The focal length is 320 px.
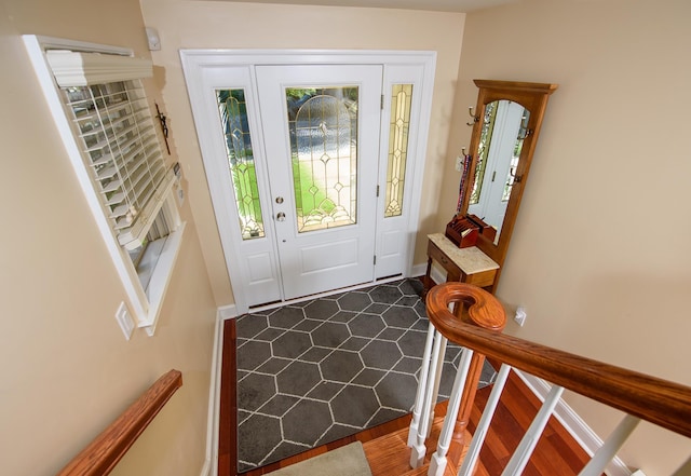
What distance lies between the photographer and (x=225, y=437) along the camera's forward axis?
6.46ft

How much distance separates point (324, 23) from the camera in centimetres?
214

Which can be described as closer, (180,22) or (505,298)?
(180,22)

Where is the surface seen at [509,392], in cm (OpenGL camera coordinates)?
(113, -107, -221)

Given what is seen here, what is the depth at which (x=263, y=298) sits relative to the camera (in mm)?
2949

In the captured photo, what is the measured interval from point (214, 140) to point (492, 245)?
2143mm

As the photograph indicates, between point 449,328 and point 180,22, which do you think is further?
point 180,22

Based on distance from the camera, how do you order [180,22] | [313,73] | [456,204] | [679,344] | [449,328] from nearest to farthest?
[449,328] < [679,344] < [180,22] < [313,73] < [456,204]

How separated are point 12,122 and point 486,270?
2.40m

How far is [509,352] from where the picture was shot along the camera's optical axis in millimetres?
690

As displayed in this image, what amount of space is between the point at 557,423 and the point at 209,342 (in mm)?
2400

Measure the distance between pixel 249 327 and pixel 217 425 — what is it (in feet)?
2.92

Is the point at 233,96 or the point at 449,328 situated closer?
the point at 449,328

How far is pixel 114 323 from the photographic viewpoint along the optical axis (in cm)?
98

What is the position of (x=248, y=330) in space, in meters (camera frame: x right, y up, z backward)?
(-0.84, -0.80, -2.76)

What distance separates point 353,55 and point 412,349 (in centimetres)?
227

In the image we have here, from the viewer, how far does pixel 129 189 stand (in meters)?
1.18

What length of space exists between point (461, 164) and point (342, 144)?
0.98 m

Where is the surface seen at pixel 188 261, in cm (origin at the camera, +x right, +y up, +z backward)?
(-100, -15, -203)

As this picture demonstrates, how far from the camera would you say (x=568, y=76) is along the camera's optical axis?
1673 mm

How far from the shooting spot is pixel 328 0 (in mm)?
1973

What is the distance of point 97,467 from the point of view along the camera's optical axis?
2.17 feet

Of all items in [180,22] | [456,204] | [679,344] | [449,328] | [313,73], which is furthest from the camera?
[456,204]
